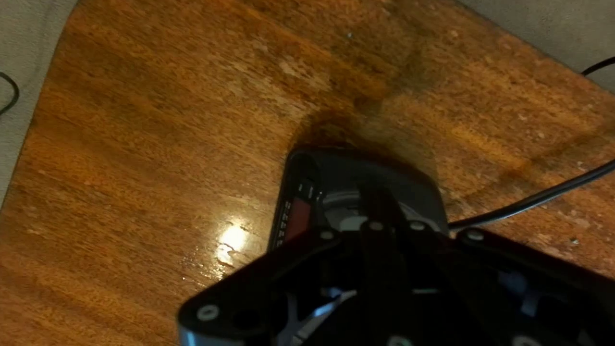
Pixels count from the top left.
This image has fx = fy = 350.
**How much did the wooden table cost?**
The photo can't show its price.

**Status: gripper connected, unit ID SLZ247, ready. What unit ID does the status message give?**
The unit ID is SLZ247.

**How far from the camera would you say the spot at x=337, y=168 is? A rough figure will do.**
8 inches

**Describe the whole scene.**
A dark device with rounded corners sits on a shiny brown wooden surface, partly hidden behind a black gripper at the bottom. A black cable runs in from the right, and light reflects off the wood to the left of the device. Grey floor shows in the upper corners.

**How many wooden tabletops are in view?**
One.

